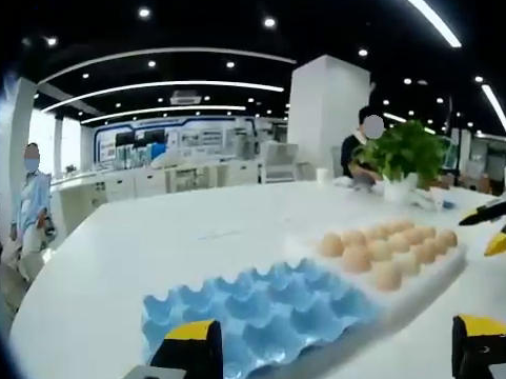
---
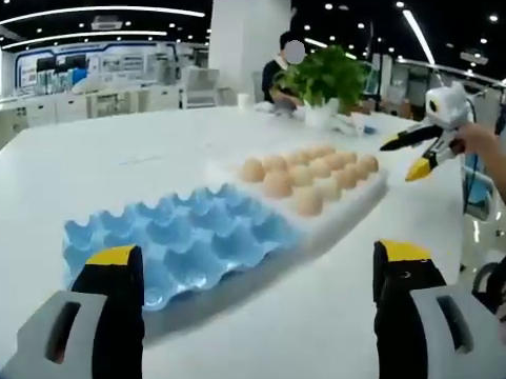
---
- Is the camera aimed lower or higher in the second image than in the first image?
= lower
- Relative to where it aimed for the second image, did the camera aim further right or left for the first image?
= left
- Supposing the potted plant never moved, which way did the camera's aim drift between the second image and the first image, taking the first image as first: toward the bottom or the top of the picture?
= the bottom
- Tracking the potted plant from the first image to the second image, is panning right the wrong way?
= yes
